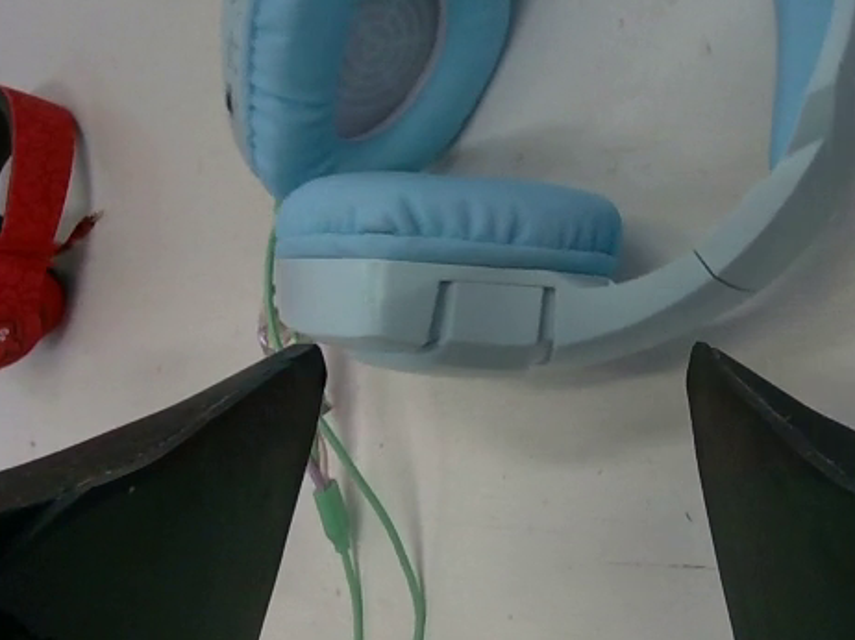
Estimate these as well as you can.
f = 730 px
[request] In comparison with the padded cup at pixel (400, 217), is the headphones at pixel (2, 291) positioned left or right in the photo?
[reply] left
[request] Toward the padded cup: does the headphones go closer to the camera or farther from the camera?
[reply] closer
